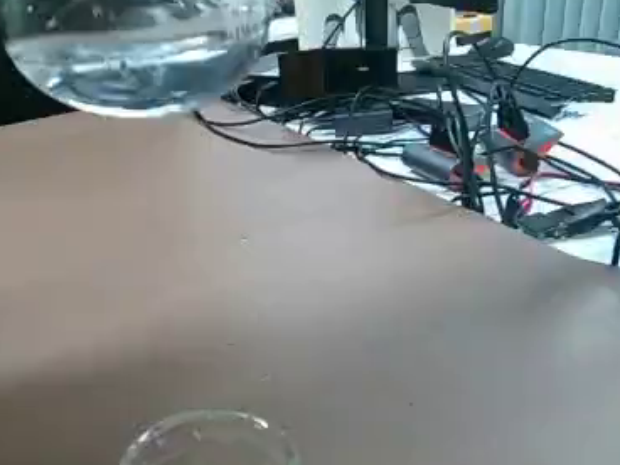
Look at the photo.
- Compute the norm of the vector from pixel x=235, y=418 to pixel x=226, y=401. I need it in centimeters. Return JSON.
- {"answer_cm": 26.4}
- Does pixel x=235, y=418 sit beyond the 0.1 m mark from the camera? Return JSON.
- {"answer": true}
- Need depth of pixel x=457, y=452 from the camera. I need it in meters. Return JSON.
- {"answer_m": 0.352}
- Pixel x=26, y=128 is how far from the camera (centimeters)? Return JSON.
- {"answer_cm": 116.9}
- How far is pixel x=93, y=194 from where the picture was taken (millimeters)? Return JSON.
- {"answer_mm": 799}
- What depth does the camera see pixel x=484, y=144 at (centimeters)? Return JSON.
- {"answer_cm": 79.7}
